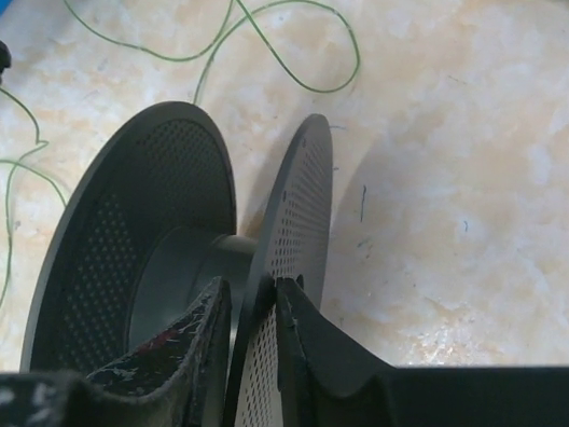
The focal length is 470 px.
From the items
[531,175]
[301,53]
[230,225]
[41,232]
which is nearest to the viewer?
[230,225]

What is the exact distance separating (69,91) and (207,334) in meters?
0.332

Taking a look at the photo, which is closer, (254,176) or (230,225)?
(230,225)

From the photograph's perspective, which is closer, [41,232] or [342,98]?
[342,98]

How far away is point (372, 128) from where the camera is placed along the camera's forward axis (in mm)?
316

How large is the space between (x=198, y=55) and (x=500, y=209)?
0.771ft

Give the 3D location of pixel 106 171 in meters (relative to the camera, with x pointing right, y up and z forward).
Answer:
(-0.060, 0.014, 0.154)

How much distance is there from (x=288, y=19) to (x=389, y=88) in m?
0.088

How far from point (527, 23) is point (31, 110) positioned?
1.208 feet

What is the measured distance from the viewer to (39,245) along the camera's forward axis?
1.183 ft

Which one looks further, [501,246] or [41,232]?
[41,232]

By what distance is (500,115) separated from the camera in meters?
0.301

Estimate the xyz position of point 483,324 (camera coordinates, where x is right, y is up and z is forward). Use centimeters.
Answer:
(12.5, -6.9, 29.5)

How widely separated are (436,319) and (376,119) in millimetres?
137

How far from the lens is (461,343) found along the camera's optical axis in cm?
29.7

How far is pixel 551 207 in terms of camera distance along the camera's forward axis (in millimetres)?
292

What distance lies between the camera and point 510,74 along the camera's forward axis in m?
0.302

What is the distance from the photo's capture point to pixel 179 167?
0.197m

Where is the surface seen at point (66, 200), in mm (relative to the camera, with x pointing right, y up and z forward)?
(-171, 11, 359)

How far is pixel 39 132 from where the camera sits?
1.207 feet

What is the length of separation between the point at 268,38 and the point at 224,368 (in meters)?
0.273

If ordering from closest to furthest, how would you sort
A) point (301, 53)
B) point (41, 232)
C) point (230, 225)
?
point (230, 225) → point (301, 53) → point (41, 232)

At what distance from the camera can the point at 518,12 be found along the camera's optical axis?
0.303m
